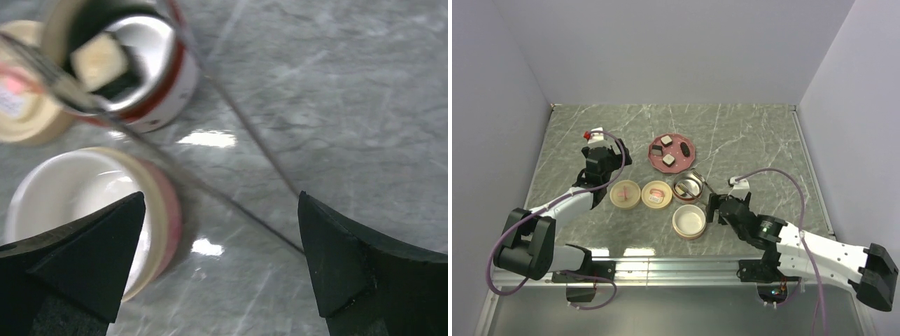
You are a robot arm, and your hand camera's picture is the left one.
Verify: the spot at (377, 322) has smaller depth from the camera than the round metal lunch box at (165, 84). Yes.
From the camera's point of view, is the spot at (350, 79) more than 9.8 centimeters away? Yes.
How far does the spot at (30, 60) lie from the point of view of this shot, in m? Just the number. 0.21
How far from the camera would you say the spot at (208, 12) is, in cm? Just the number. 24
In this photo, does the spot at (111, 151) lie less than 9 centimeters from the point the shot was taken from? No.
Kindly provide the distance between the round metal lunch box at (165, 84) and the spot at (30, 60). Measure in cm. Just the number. 12
